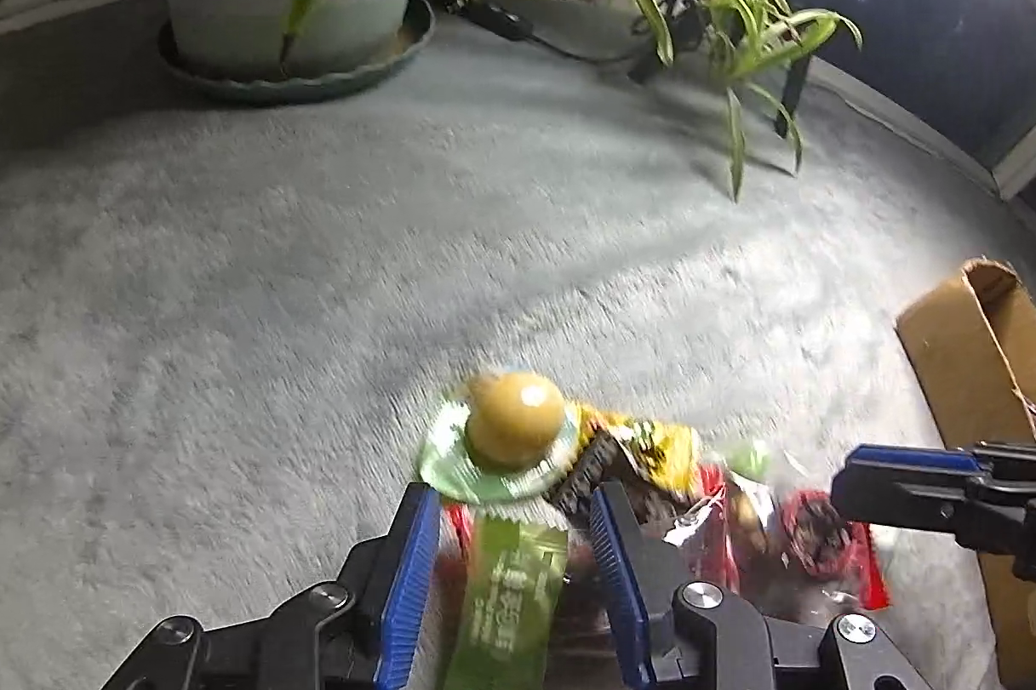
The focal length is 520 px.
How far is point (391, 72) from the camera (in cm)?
22.7
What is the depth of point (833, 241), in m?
0.28
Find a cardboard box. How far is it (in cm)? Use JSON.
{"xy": [953, 344], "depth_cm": 21.6}
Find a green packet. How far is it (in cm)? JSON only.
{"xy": [513, 585], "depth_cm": 11.4}
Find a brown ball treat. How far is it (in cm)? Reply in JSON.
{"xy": [513, 424], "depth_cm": 14.5}
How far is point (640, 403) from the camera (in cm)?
18.1
